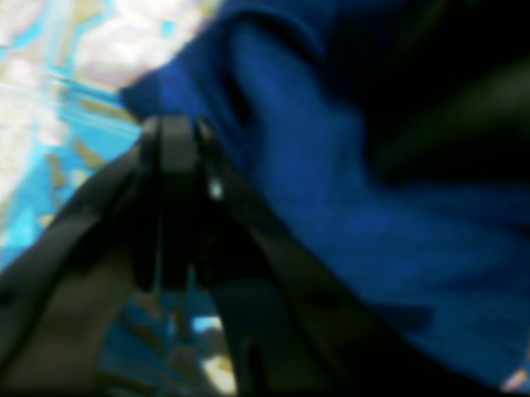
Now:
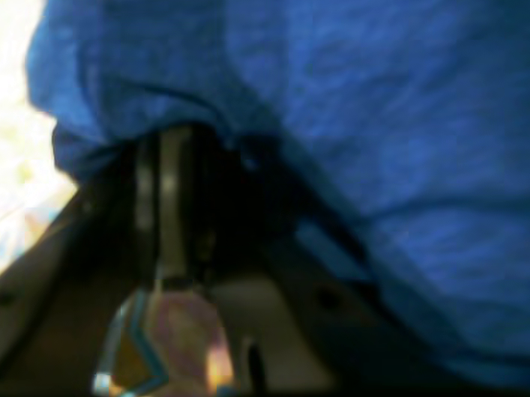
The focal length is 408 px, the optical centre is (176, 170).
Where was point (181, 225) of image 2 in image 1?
moved
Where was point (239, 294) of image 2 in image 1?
on the gripper
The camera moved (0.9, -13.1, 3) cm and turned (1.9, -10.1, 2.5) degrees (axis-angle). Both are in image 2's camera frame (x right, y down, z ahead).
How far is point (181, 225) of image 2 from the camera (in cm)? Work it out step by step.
In image 1: it moved, so can't triangulate
Depth ≈ 9.0 cm
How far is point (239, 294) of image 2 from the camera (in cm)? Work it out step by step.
In image 1: it moves with the camera, so can't triangulate
Depth ≈ 8.4 cm
